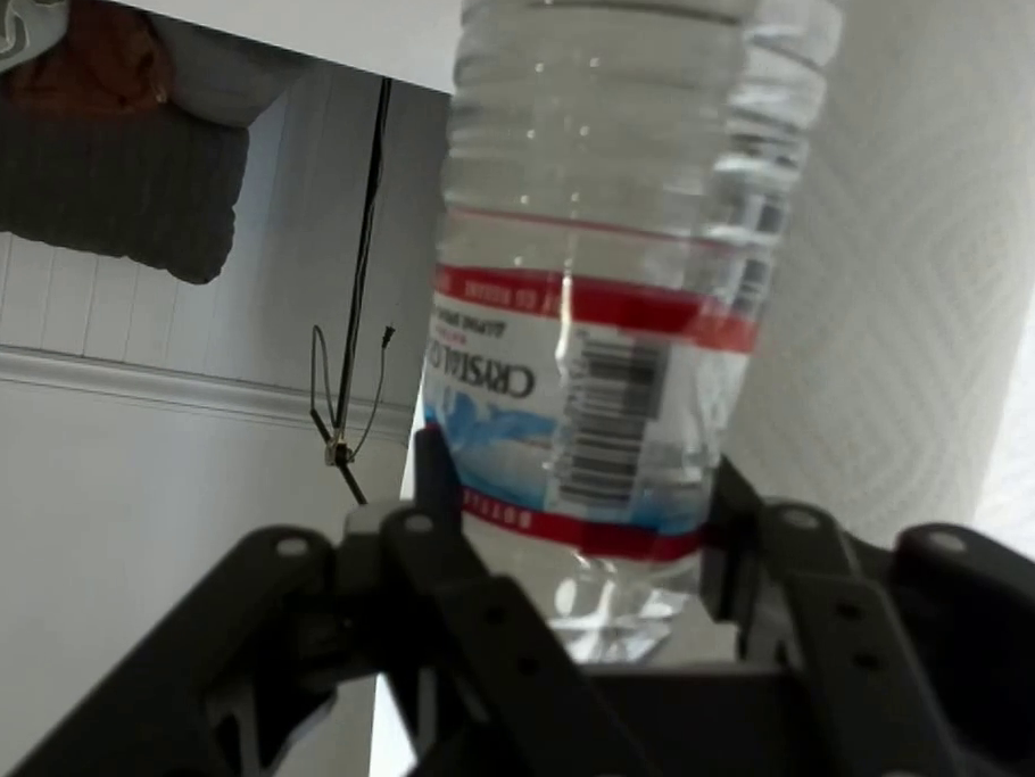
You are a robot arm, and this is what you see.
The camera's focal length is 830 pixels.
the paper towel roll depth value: 7.8 inches
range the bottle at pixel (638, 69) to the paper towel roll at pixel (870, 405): 4.8 inches
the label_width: 1.9 inches
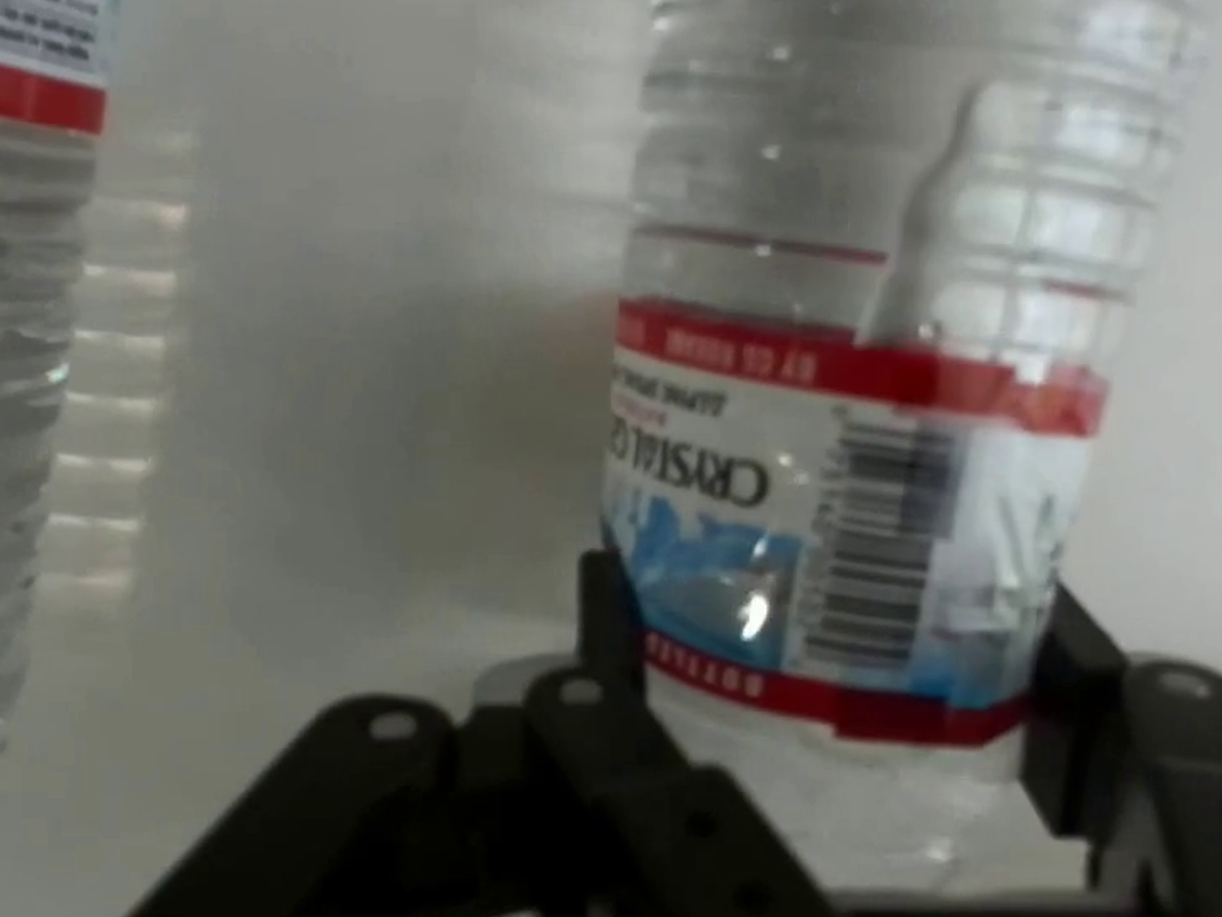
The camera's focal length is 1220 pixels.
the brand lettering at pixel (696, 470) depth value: 5.4 inches
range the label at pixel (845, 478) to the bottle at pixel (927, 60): 1.7 inches
